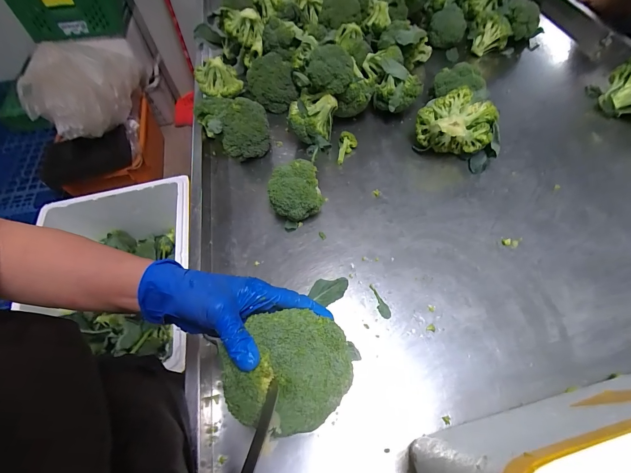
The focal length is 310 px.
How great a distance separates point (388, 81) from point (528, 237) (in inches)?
16.94

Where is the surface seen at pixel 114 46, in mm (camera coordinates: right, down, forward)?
(-915, -866, 1398)

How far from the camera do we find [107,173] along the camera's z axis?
1.442 metres

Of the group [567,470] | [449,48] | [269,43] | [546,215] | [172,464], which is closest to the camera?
[567,470]

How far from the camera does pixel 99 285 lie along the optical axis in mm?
292

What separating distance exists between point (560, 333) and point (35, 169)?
229.8cm

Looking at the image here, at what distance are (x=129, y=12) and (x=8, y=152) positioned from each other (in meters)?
1.021

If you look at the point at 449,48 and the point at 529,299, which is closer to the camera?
the point at 529,299

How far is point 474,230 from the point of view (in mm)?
568

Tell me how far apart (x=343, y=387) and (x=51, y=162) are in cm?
172.6

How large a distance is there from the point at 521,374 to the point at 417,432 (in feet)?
0.575

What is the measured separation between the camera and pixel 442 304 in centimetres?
50.1

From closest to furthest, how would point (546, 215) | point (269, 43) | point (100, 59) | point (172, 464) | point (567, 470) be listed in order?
point (567, 470) → point (172, 464) → point (546, 215) → point (269, 43) → point (100, 59)

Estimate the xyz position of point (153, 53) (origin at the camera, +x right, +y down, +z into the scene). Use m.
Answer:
(-0.896, -1.015, 1.699)

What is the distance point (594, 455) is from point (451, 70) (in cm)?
71.6

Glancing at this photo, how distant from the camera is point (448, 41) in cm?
85.6

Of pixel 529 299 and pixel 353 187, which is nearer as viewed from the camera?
pixel 529 299

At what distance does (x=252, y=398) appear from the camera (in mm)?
257

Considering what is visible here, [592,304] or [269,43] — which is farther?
[269,43]

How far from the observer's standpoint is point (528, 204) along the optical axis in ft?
1.941

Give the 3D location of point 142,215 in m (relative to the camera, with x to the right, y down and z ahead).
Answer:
(-0.565, -0.068, 1.002)

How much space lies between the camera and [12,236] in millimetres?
299

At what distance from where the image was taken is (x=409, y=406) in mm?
431
